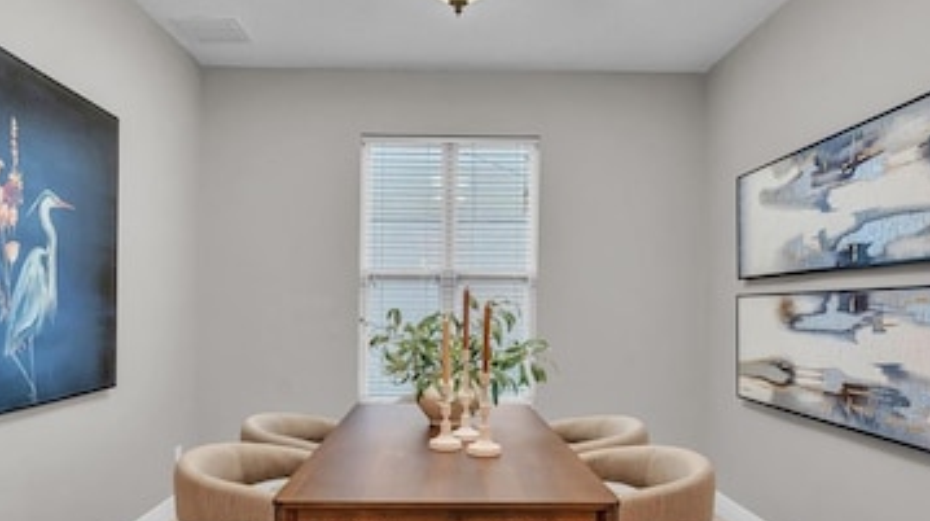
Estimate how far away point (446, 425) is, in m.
2.274
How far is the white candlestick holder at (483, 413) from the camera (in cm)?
216.2
